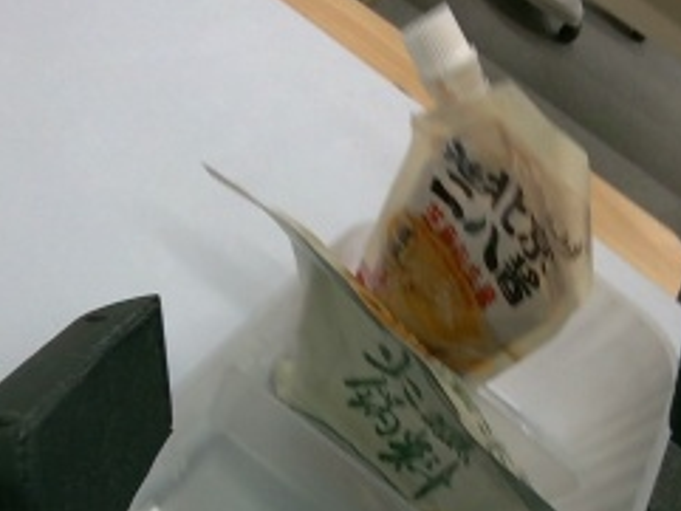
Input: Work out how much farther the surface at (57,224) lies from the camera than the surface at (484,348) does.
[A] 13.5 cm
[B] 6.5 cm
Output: [B] 6.5 cm
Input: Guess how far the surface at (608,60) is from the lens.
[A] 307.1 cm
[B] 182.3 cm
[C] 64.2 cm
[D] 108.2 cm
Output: [B] 182.3 cm
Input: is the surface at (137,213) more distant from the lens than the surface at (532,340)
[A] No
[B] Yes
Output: [B] Yes
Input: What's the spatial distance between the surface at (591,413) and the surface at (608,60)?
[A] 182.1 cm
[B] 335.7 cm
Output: [A] 182.1 cm
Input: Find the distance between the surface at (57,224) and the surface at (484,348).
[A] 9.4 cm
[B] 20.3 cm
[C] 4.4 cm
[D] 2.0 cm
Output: [B] 20.3 cm
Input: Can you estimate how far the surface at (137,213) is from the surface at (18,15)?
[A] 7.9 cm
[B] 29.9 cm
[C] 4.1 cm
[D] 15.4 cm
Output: [D] 15.4 cm
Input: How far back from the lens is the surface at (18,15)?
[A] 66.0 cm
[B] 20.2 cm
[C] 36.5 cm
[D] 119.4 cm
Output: [C] 36.5 cm
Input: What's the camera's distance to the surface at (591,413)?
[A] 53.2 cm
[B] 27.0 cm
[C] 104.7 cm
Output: [B] 27.0 cm
